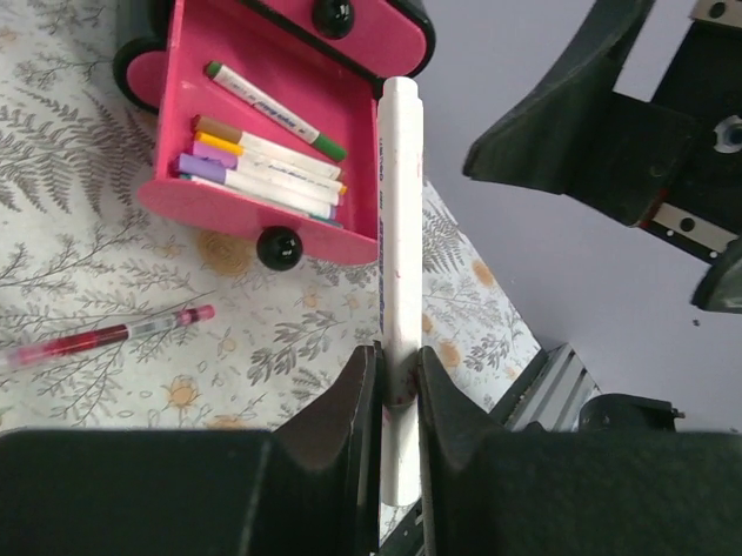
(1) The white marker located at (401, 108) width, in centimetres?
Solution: 1.2 centimetres
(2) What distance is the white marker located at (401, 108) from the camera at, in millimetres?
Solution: 141 millimetres
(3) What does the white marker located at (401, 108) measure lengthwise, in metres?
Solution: 0.115 metres
